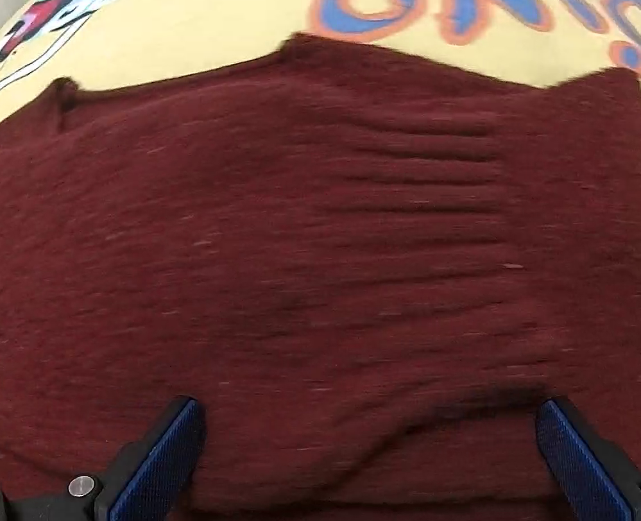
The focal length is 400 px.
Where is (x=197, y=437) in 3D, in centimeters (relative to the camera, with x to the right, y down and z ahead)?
(-3.6, 4.9, 10.1)

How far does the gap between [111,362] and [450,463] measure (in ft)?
0.365

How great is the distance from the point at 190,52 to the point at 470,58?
0.562ft

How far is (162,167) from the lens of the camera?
0.147 m

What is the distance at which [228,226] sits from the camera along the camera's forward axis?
13.1cm

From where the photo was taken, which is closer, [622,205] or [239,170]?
[622,205]

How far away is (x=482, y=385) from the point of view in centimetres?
9.6

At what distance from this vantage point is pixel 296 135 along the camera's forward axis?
0.463 feet

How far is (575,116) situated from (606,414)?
10.8 cm

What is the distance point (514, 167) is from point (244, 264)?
9.5 cm

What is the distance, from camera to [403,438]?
0.095 m

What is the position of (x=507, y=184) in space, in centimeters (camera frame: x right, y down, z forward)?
(6.1, -2.6, 11.9)

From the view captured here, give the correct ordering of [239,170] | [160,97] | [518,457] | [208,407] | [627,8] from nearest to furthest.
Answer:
[518,457] < [208,407] < [239,170] < [160,97] < [627,8]

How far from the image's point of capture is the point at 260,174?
0.453ft

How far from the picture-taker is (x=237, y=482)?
0.098 meters

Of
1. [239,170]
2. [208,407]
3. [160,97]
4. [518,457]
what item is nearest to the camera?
[518,457]

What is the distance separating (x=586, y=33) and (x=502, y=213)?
204 mm

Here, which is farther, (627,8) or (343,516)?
(627,8)

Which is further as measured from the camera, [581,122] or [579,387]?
[581,122]

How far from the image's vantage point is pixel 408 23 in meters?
0.210

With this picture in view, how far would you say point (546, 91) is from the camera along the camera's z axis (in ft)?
0.437

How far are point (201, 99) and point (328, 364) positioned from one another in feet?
0.393

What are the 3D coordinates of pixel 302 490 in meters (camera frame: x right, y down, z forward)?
(-0.007, 0.061, 0.094)
